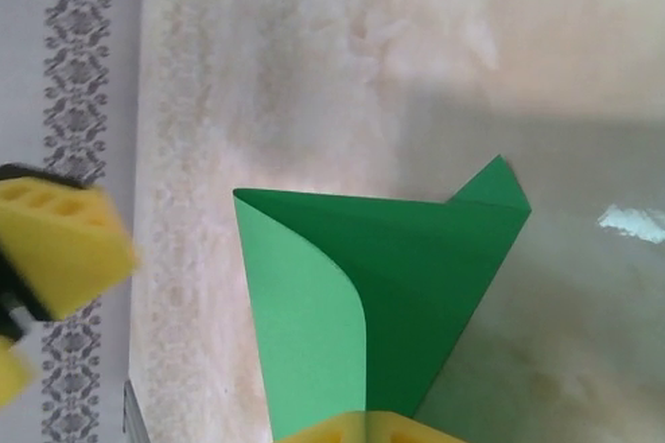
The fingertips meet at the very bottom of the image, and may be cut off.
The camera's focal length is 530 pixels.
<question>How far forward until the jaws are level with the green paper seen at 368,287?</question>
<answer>2.9 centimeters</answer>
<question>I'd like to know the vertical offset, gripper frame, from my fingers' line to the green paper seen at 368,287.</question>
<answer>up 1.3 centimeters</answer>
